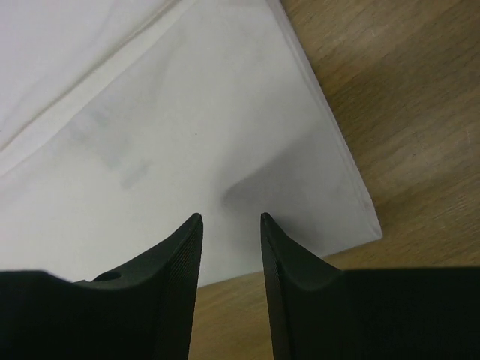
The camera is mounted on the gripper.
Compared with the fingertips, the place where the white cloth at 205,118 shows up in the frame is higher.
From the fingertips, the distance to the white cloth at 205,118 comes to 5 centimeters.
